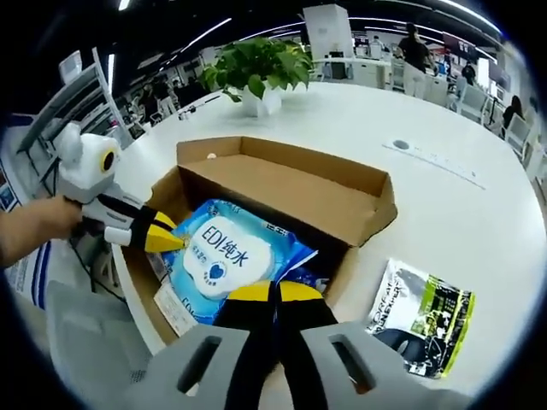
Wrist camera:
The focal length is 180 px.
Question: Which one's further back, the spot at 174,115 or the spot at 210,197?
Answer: spot at 174,115

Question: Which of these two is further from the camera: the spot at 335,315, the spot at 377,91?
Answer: spot at 377,91

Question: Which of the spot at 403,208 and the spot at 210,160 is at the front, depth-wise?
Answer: spot at 403,208

